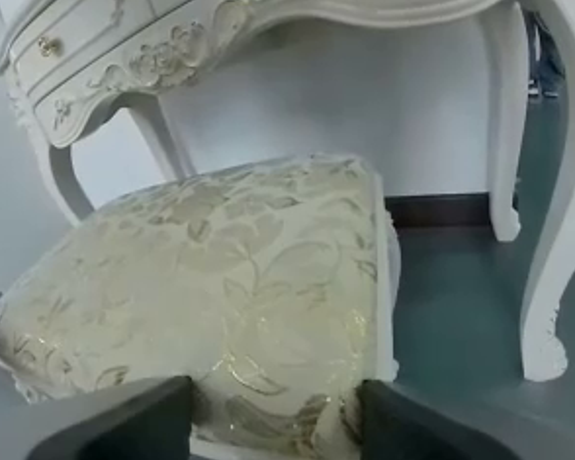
distance from camera to the point at <405, 77> (centimeters)? Leave out the unit.
Answer:
58.3
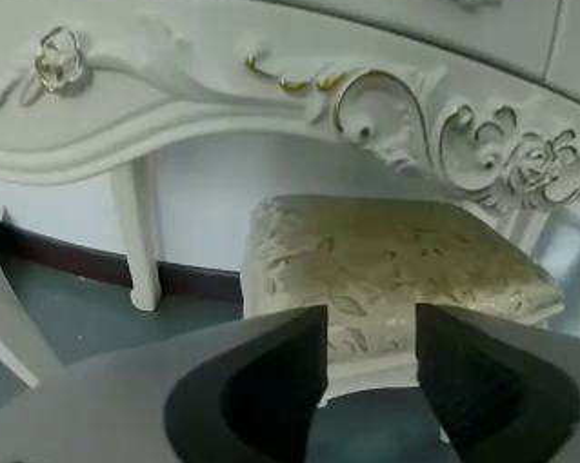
distance from camera to the point at <444, 124> (centimeters)? Leave out the unit.
Answer:
11.1
